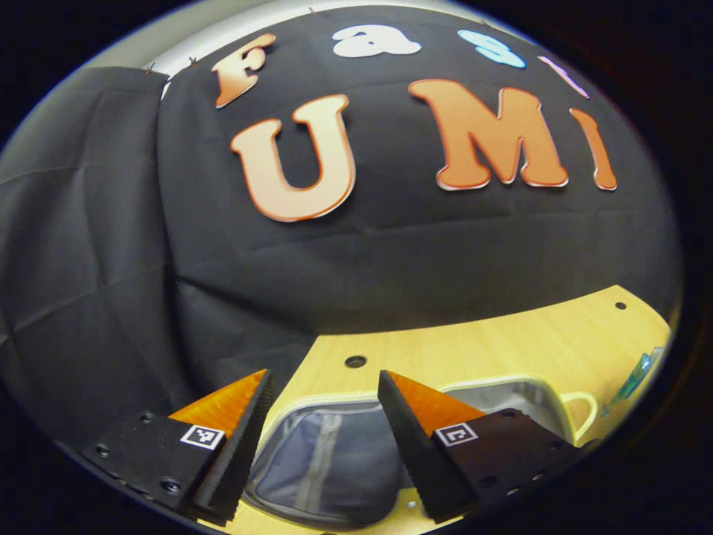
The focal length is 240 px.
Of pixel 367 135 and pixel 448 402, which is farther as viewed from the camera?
pixel 367 135

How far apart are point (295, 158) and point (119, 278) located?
2.100 feet

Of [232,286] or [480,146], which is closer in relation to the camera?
[480,146]

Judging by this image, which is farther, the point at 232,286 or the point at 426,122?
the point at 232,286

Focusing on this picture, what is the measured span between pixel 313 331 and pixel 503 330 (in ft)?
1.938

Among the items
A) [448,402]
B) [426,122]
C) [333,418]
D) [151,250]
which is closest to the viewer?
[448,402]

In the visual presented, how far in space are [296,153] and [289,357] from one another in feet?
2.375

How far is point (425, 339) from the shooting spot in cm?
63.5

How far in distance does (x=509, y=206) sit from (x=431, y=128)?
27.9cm

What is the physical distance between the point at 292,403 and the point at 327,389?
0.150 metres

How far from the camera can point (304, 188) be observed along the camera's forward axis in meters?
0.533

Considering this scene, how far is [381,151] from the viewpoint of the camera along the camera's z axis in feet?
1.573

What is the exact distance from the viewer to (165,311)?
580 mm

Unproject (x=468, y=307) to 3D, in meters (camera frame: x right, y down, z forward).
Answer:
(0.322, 0.124, 0.619)

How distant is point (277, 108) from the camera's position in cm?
46.4

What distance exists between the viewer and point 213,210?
590mm

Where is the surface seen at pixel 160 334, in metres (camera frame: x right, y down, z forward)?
(-0.625, 0.250, 0.548)

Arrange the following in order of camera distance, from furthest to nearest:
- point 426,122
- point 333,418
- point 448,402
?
1. point 426,122
2. point 333,418
3. point 448,402

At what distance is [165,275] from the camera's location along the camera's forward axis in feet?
1.959

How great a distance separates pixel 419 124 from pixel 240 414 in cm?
60.6

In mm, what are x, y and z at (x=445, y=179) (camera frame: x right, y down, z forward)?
(207, -224, 481)

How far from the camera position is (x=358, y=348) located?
0.651 m

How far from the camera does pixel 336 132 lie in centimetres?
46.3
